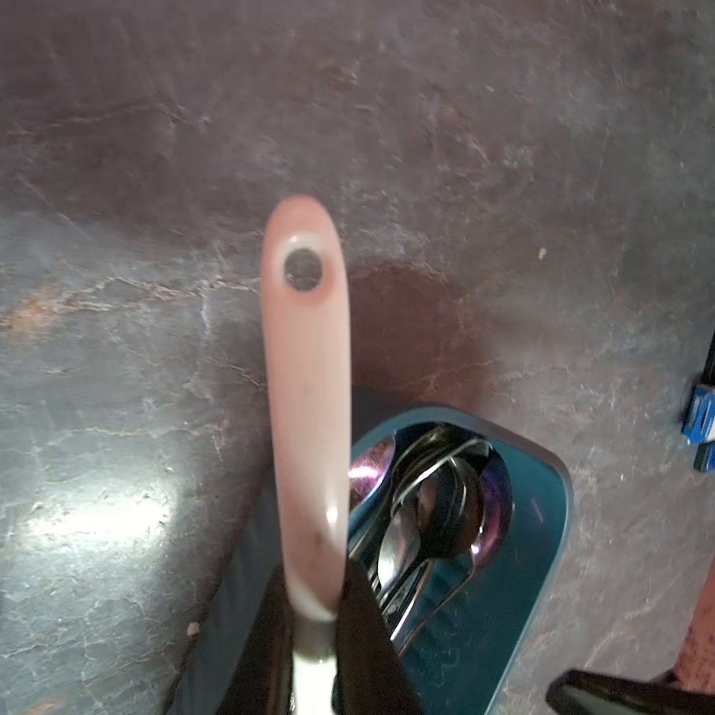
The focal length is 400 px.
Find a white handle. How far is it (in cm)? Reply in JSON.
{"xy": [303, 319], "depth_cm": 6.4}
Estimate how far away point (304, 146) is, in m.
0.177
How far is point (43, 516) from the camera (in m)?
0.165
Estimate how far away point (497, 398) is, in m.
0.267
